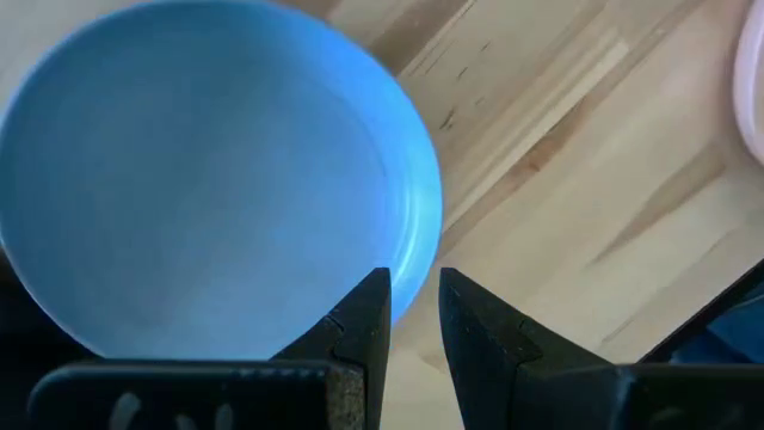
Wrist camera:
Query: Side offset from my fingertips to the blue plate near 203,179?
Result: Left: 10.5 cm
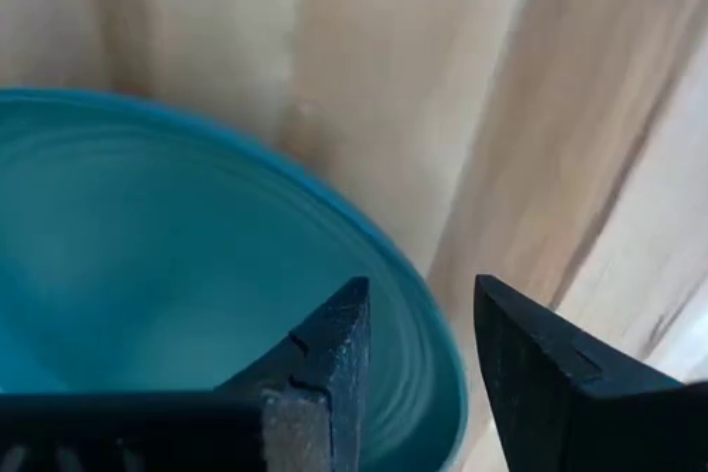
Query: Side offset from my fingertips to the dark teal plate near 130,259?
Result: Left: 9.6 cm
